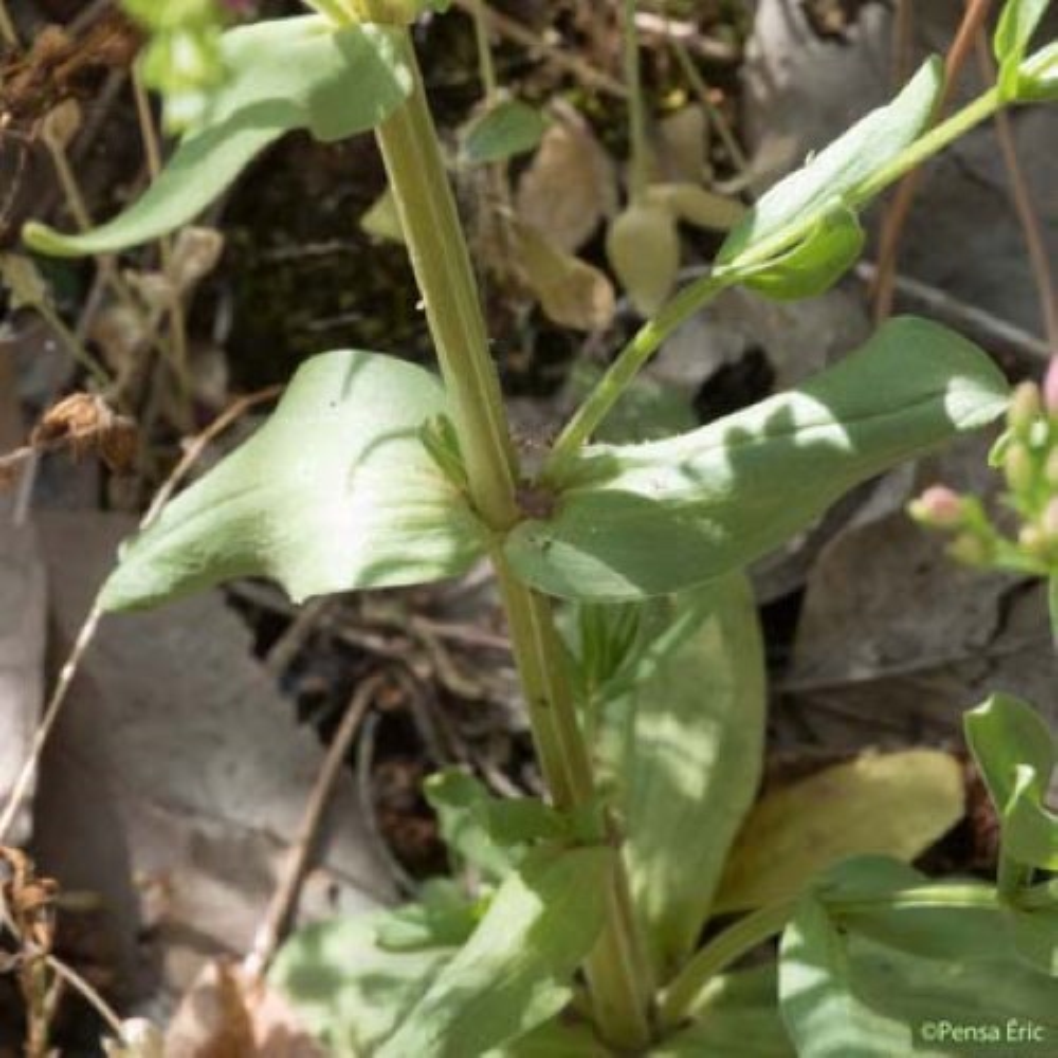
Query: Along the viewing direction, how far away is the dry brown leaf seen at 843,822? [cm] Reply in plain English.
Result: Maybe 18 centimeters.
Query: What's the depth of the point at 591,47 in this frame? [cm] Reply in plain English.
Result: The depth is 20 centimeters.
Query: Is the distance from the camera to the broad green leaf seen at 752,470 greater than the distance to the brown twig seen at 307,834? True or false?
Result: False.
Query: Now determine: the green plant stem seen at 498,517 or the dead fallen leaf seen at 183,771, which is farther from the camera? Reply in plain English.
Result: Farther: the dead fallen leaf
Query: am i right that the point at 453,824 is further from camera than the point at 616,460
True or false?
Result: True.
